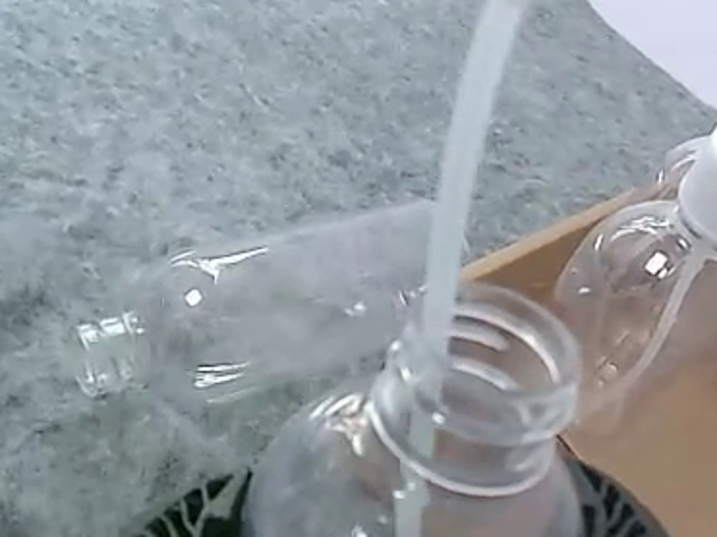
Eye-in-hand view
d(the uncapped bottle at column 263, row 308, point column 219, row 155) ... 6.7 cm
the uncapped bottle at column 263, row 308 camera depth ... 28.2 cm
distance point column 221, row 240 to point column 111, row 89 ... 7.6 cm
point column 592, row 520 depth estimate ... 11.2 cm
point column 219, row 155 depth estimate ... 31.8 cm
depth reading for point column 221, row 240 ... 29.1 cm
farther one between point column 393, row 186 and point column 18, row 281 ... point column 393, row 186
